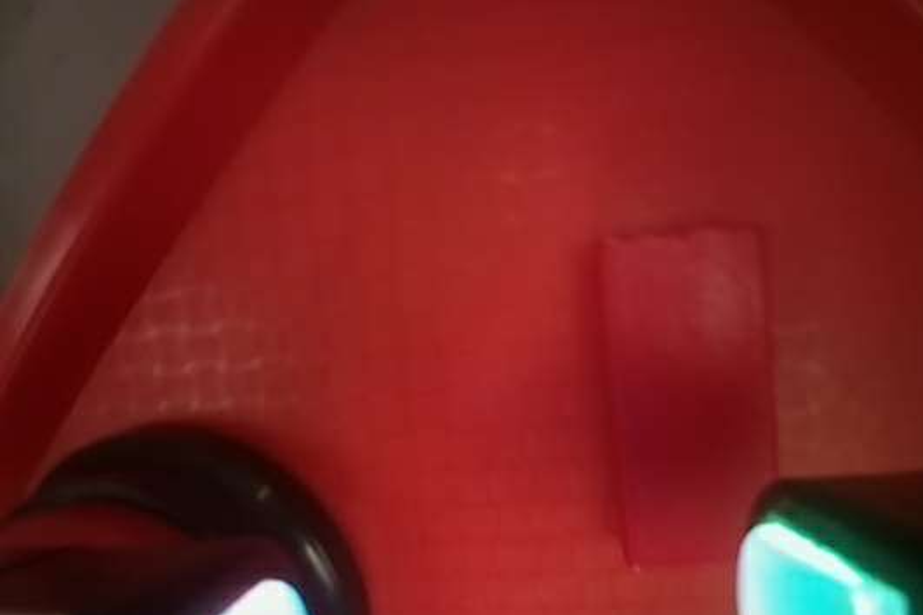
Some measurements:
Operator: how wide would u say the block is
Robot: Around 1.1 in, I'd say.
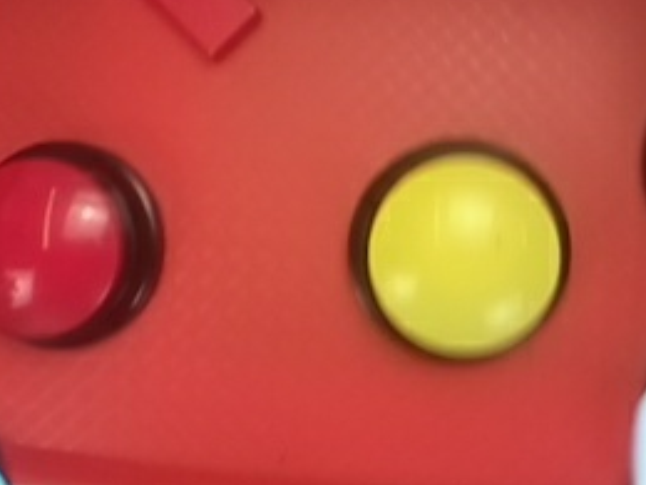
Operator: how wide would u say the yellow button at <463, 249> is
Robot: Around 3.2 in, I'd say.
